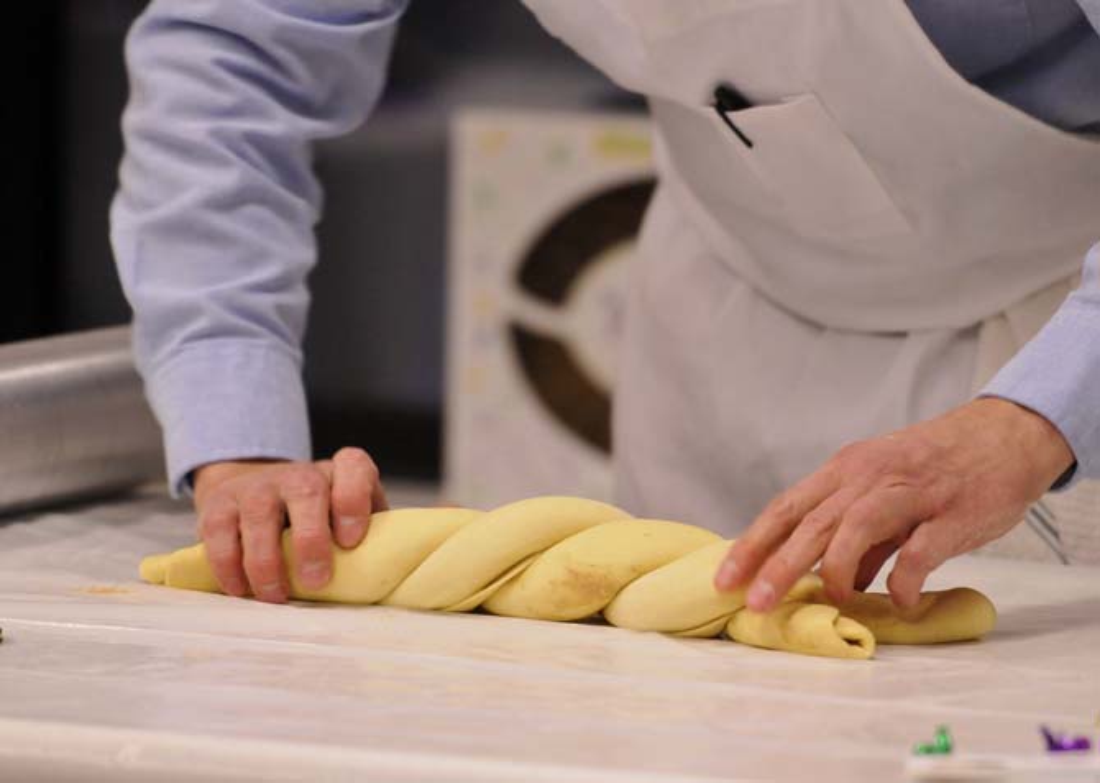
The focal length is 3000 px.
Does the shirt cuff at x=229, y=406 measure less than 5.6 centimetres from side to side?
No.
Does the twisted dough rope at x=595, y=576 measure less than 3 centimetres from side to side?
No.
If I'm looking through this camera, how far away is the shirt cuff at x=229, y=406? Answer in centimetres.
~172.0 centimetres.
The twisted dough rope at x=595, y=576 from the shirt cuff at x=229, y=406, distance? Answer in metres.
~0.288 metres.
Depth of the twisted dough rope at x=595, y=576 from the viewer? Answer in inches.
~60.6 inches.
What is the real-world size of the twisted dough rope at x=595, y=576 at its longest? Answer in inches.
~17.3 inches.
